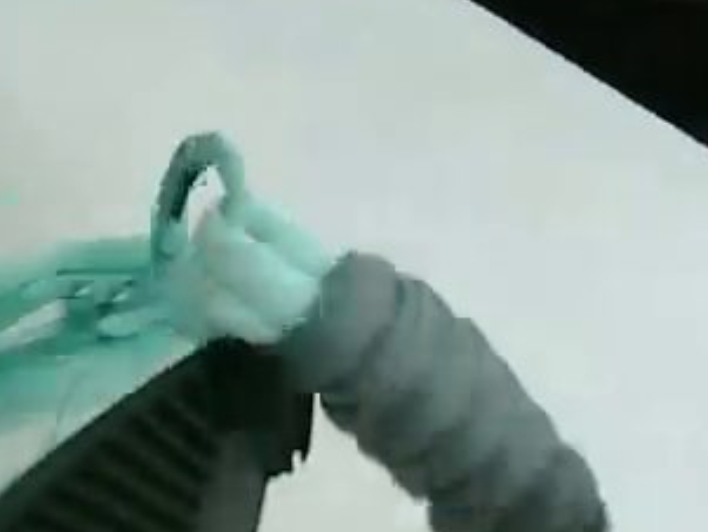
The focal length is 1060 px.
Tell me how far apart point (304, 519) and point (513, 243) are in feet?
0.458

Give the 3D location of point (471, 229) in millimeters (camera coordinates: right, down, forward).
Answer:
(47, -15, 422)

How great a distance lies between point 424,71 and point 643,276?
0.126m

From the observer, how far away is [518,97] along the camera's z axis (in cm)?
45.9

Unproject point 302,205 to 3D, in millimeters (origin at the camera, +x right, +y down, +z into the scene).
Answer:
(-20, -23, 404)

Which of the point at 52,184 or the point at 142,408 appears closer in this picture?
the point at 142,408

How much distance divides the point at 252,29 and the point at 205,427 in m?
0.343

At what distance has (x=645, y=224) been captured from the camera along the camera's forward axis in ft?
1.475

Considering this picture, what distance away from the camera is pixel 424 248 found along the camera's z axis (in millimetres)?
412

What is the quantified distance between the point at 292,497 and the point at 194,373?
0.249 meters

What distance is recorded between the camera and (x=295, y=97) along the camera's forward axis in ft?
1.391

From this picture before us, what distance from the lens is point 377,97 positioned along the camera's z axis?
17.17 inches

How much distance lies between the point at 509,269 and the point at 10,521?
0.339m

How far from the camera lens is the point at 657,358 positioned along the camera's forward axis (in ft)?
1.385

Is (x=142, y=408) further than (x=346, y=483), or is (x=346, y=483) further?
(x=346, y=483)

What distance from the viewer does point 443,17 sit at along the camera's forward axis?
1.530ft

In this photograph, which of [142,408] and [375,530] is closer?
[142,408]

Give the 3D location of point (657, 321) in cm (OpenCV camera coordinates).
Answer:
(12.3, 2.2, 42.9)

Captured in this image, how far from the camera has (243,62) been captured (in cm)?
42.4

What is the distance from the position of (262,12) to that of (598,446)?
21.8 centimetres

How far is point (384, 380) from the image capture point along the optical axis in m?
0.119
